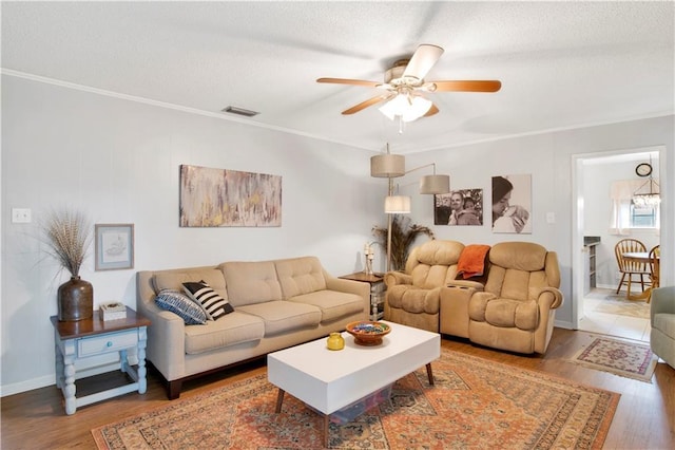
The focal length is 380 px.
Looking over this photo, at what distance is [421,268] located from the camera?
16.1ft

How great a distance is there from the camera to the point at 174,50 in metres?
2.53

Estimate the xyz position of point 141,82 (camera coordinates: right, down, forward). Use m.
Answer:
(-1.60, -1.16, 3.10)

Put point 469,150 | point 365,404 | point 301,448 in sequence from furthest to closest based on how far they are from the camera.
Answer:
point 469,150 > point 365,404 > point 301,448

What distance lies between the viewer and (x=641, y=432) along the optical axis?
2326 mm

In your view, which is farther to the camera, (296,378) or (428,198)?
(428,198)

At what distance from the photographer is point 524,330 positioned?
3621mm

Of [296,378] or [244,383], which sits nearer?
[296,378]

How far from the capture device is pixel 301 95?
11.2ft

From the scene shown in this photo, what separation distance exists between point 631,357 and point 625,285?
4.05m

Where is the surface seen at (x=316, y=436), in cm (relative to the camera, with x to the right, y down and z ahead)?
(-12, 128, 229)

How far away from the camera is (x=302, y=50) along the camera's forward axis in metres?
2.52

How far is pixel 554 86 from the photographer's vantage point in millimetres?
3160

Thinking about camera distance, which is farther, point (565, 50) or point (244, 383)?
point (244, 383)

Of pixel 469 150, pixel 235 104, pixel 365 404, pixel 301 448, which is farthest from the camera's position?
pixel 469 150

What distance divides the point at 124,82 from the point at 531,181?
4.55m

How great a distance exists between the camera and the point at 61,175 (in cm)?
306

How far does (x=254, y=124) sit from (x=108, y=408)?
3.00m

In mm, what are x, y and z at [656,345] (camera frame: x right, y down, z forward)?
(2882, 1091, 3420)

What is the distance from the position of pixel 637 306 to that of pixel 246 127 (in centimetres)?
609

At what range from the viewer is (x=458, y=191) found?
5395 millimetres

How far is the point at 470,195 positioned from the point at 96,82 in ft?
14.7

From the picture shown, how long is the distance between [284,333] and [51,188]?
7.38 ft
